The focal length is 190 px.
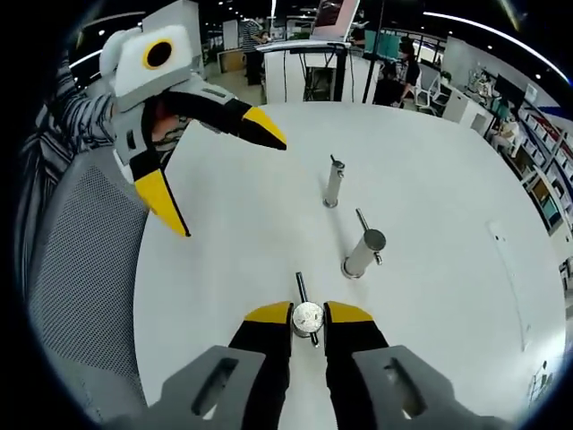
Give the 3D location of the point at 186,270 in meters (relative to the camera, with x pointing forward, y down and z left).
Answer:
(0.181, 0.058, 0.126)

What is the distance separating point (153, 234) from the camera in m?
0.205

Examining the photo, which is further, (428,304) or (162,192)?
(428,304)

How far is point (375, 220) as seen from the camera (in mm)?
225

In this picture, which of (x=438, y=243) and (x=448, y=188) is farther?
(x=448, y=188)

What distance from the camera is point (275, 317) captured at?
0.090m

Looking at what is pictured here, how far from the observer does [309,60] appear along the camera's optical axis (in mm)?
1364

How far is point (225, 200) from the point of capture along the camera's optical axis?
0.784 feet

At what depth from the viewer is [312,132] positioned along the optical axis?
339mm

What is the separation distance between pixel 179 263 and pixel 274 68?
1.860 metres

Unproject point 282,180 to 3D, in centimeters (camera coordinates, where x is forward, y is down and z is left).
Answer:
(26.0, -5.4, 2.2)

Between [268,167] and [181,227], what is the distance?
18.9cm

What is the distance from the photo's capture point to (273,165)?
0.280m

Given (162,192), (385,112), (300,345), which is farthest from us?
(385,112)

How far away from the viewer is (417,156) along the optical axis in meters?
0.317

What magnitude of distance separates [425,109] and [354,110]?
10.484 ft

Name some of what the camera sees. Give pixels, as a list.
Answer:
- grey chair (81, 260)
- thin cotter pin (301, 288)

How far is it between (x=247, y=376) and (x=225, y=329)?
13.2 centimetres
